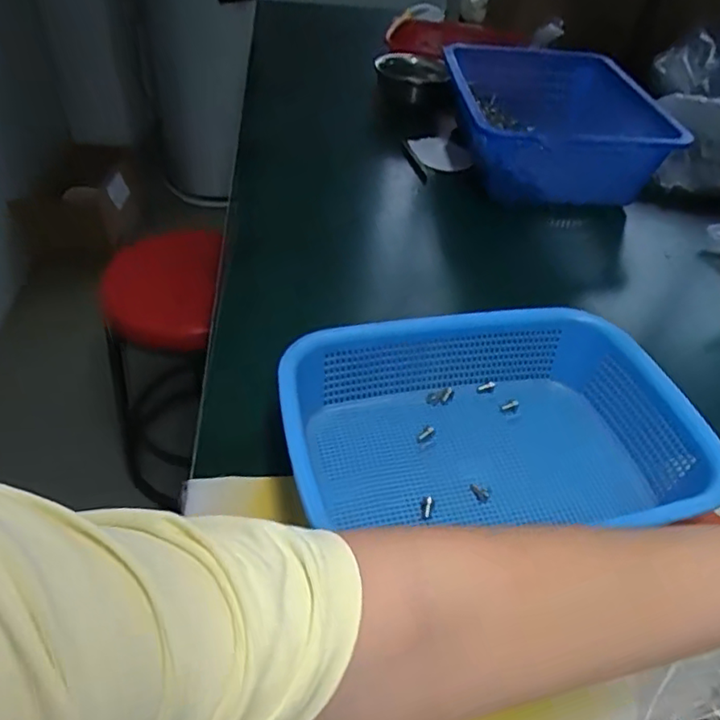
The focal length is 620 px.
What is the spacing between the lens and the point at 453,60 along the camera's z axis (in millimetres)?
859

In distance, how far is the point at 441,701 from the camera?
0.248 metres

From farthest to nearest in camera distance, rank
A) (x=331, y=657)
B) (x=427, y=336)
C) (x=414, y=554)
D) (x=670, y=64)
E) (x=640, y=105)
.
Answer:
(x=670, y=64) → (x=640, y=105) → (x=427, y=336) → (x=414, y=554) → (x=331, y=657)

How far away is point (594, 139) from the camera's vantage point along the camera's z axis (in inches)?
28.60

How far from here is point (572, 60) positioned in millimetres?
919

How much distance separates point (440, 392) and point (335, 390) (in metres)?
0.092

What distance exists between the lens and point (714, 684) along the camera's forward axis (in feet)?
1.186

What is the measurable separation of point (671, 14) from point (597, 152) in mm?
598

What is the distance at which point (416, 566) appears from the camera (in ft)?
0.811

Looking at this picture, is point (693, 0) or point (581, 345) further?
point (693, 0)

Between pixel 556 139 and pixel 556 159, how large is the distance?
0.102 feet

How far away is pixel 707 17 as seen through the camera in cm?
114.4

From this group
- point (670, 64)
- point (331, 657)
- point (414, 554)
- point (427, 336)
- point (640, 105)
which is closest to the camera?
point (331, 657)

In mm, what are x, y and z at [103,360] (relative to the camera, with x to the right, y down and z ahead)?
(-583, 1, 1403)

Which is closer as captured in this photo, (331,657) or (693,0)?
(331,657)

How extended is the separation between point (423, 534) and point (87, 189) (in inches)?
83.03

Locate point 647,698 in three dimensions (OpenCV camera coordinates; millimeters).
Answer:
(162, 191, 348)

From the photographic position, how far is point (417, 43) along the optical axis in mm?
1085

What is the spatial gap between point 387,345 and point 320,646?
30.4 cm

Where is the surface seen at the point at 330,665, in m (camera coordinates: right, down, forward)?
(-0.010, 0.105, 0.213)

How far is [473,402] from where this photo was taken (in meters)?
0.526

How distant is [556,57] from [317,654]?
94.4 cm

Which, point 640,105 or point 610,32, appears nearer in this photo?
point 640,105
